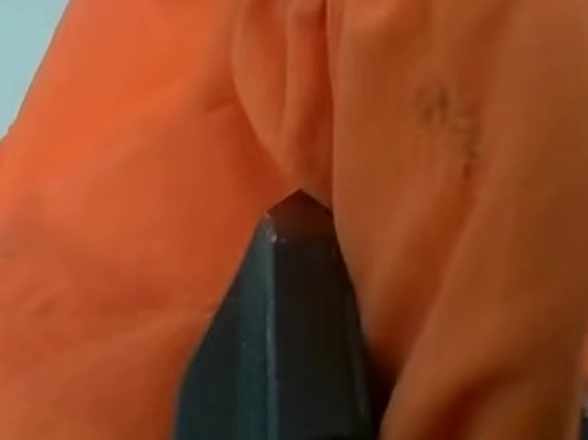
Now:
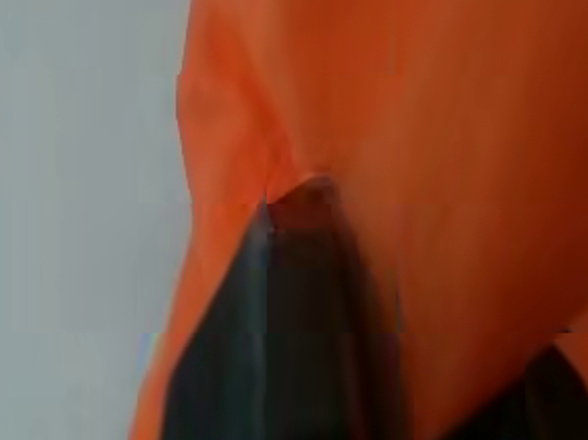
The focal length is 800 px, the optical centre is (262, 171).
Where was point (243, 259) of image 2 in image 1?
on the gripper
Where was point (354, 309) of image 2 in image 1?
on the gripper
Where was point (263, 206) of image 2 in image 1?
on the gripper
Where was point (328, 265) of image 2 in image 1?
on the gripper
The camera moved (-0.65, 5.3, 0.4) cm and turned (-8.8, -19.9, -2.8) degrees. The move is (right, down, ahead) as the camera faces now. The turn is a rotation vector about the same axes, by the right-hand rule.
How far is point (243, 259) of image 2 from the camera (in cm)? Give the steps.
Match in image 1: it moves with the camera, so can't triangulate
Depth by eye ~ 7.4 cm
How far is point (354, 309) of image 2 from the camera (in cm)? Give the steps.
Match in image 1: it moves with the camera, so can't triangulate
Depth by eye ~ 6.9 cm
